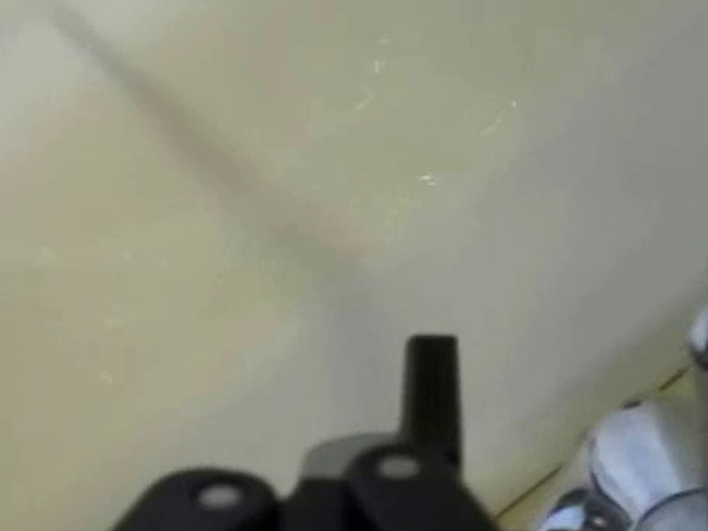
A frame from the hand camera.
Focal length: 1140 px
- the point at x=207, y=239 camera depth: 20.1 inches.
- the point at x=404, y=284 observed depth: 20.4 inches.
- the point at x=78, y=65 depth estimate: 19.1 inches.
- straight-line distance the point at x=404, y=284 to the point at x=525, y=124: 3.6 inches.
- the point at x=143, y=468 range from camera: 21.4 inches.
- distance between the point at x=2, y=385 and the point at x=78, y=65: 6.0 inches.
